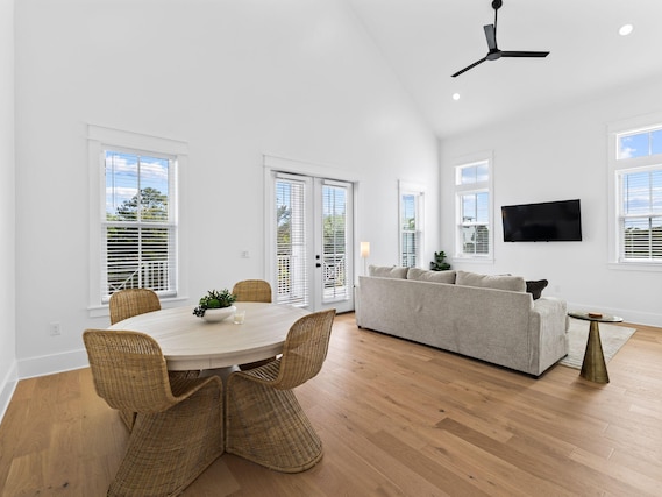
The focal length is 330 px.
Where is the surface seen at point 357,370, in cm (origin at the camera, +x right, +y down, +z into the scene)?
(25, 116, 317)

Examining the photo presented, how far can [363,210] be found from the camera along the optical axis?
233 inches

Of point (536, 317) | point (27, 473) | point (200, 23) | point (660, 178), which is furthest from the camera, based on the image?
point (660, 178)

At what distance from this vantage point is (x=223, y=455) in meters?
1.92

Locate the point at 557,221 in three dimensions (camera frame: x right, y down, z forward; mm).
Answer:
(3872, -459, 5717)

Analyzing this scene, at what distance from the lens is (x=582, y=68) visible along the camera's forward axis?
501cm

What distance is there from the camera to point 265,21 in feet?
14.9

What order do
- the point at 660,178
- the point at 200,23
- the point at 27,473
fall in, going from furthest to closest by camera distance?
1. the point at 660,178
2. the point at 200,23
3. the point at 27,473

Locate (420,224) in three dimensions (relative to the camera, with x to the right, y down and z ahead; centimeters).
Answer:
(191, -52, 713)

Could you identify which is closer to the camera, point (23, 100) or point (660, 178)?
point (23, 100)

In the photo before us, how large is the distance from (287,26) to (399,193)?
3390 mm

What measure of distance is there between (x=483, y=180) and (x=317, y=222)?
149 inches

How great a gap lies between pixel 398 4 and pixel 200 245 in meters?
4.65

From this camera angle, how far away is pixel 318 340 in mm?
1822

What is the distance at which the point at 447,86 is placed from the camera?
6117 millimetres

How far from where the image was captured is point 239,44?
14.2 ft

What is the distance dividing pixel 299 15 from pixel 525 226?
5.14 m

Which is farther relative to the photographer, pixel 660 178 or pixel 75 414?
pixel 660 178

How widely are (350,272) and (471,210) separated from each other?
124 inches

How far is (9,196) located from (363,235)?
4.52m

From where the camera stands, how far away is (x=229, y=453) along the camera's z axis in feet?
6.37

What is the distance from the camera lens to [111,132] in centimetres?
342

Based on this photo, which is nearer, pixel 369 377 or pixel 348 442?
pixel 348 442
